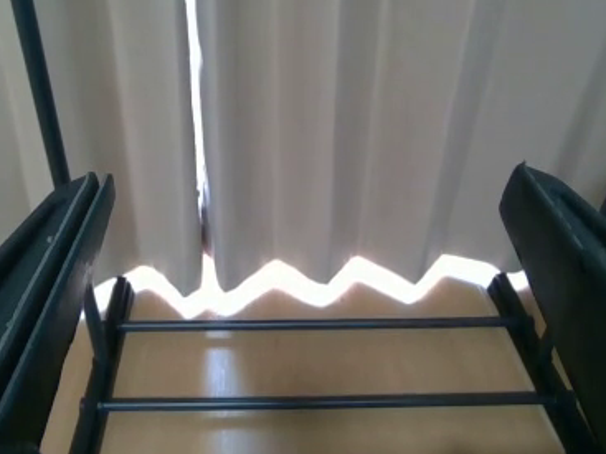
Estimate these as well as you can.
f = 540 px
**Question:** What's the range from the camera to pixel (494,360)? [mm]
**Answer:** 960

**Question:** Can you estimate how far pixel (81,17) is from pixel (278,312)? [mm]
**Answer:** 602

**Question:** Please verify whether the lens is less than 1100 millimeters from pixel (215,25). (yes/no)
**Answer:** yes

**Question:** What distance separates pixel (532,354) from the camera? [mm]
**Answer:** 956

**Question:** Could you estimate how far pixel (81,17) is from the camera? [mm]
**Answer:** 729

